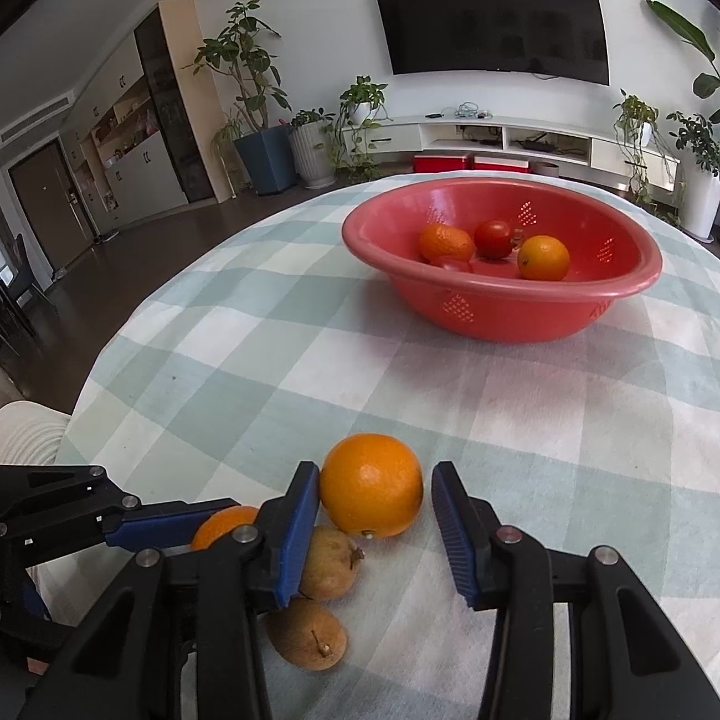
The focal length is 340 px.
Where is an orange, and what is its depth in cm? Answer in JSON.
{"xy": [370, 476], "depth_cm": 10.9}
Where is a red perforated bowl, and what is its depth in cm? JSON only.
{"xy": [616, 258], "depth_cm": 16.8}
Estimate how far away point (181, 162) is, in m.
2.303
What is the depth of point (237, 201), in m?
2.387
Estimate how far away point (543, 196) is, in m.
0.217
